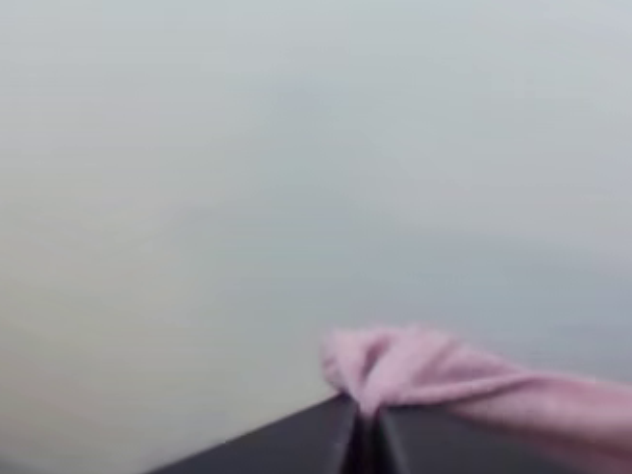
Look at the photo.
**Nearer to camera: the spot at (x=474, y=62), or the spot at (x=157, y=274)?**
spot at (x=474, y=62)

**I'm trying to tell which is farther from the camera, the spot at (x=259, y=284) or the spot at (x=259, y=14).**
spot at (x=259, y=284)

**What's the spatial distance between the spot at (x=259, y=284) and the spot at (x=124, y=407) (cm)?**
21.8

**What's the distance to the spot at (x=224, y=131) from the camera position (cm)?**
41.4

**What's the camera's distance to the spot at (x=207, y=0) (cm)?**
37.0

**How far is the spot at (x=124, y=407) from where the picture was taken (cm)?**
58.6

**how far is the spot at (x=259, y=14) from the spot at (x=224, y=131) in real life
Answer in cm.**
8.1

